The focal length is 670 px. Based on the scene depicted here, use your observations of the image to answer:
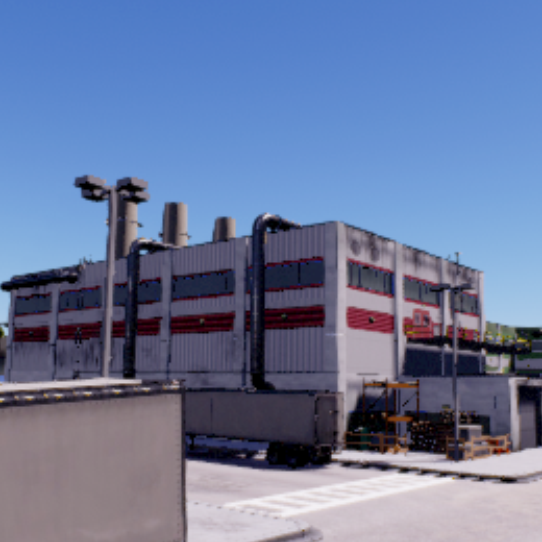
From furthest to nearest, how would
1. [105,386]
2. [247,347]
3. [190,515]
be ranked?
[247,347] → [190,515] → [105,386]

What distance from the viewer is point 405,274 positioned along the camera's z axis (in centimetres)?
5208

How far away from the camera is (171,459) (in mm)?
11161

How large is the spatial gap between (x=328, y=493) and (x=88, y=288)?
4018cm

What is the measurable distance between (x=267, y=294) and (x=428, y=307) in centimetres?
1470

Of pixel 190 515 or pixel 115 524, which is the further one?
pixel 190 515

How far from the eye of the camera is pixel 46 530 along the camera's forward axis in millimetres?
9193

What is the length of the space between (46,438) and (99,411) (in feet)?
3.16

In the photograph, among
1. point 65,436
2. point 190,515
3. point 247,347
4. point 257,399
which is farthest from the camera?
point 247,347

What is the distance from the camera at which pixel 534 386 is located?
4980 centimetres

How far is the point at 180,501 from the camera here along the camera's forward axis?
1121 cm

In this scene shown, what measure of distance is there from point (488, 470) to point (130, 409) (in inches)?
1100

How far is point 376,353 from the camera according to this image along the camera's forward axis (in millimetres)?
47497

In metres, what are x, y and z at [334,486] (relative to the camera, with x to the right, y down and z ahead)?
(2.67, 9.37, 28.61)

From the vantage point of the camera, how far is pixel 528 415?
4795 cm

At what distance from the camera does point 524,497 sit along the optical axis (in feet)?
89.4

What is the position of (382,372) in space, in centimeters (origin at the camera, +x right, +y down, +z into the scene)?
(785, 739, 4793)

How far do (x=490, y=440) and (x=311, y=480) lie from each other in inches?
682

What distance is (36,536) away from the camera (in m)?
9.05

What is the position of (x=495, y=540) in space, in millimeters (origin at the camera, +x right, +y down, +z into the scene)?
(6318, 7732, 19102)

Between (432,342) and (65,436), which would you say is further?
(432,342)

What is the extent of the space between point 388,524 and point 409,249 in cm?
3419

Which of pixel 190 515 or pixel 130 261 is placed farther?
pixel 130 261
